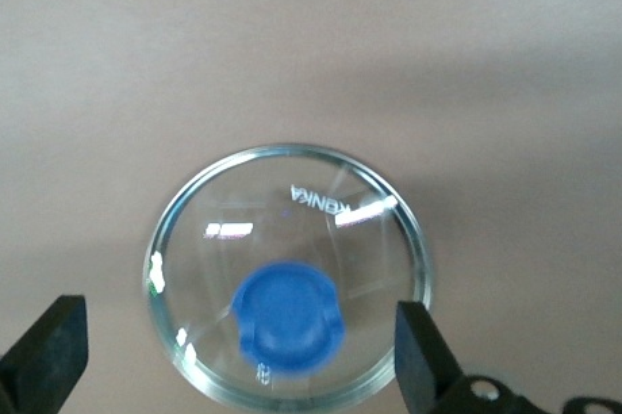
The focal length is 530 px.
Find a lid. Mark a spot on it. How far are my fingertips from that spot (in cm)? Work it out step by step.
Where the fingertips would meet: pixel (241, 329), depth ≈ 16.4 cm
Lid: pixel (257, 328), depth ≈ 27.2 cm
Ahead = object depth − fingertip depth = 27.2 − 16.4 = 10.8 cm
Right of the fingertips ≈ 0.1 cm
Down from the fingertips ≈ 4.0 cm
Distance = √(ahead² + right² + down²) = √(10.8² + 0.1² + 4.0²) = 11.5 cm
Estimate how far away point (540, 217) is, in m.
0.316
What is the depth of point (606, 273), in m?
0.319
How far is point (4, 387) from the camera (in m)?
0.109
